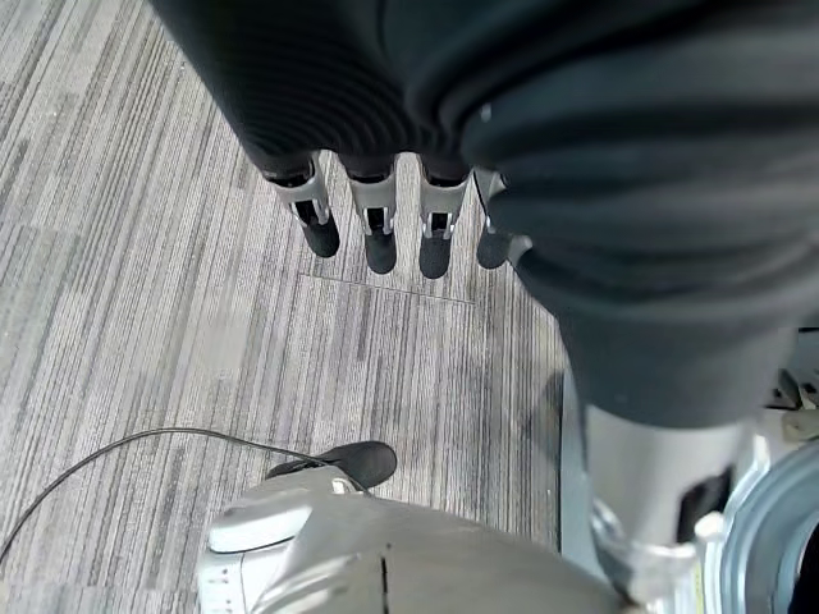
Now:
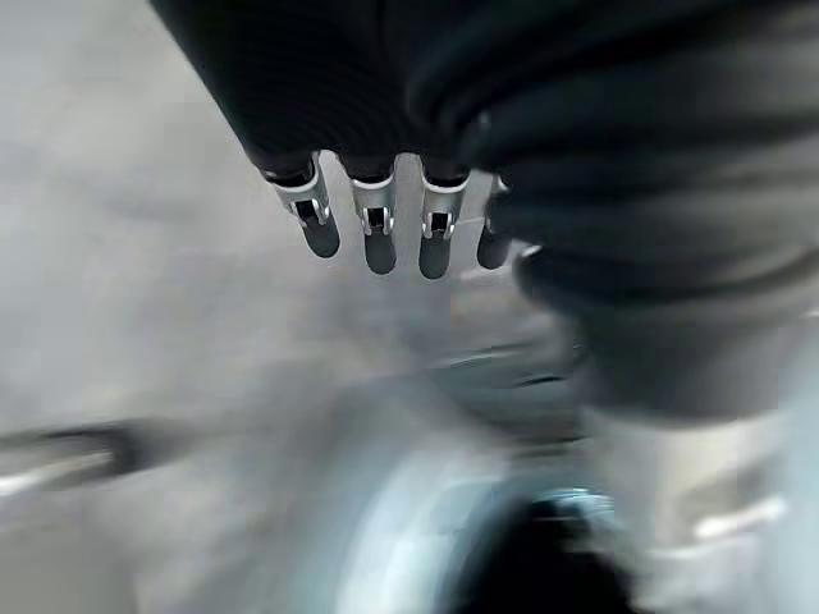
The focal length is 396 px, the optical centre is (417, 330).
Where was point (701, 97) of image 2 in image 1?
on the gripper
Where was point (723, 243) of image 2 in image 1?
on the gripper
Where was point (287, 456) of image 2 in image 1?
[465, 475]
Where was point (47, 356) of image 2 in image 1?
[256, 414]
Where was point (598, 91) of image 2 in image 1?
on the gripper
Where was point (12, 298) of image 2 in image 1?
[222, 372]
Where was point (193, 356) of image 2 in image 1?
[363, 392]
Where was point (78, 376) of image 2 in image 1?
[280, 427]
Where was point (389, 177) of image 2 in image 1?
on the gripper
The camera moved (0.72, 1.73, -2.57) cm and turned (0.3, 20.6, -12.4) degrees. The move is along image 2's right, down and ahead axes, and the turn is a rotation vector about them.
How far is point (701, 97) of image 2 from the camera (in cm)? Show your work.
Match in image 1: it moves with the camera, so can't triangulate
Depth by eye ≈ 4.6 cm
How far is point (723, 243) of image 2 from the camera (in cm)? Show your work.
Match in image 1: it moves with the camera, so can't triangulate
Depth by eye ≈ 5.7 cm
